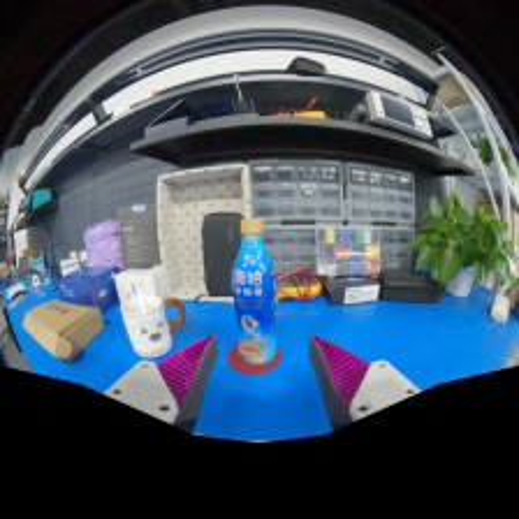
Question: Would sliding the blue bottle near x=253, y=279 a little rightward in the image bring it nearer to the white mug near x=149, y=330?
Answer: No

Question: Which is horizontally closer to the image's left edge, the blue bottle near x=253, y=279 or the white mug?
Answer: The white mug

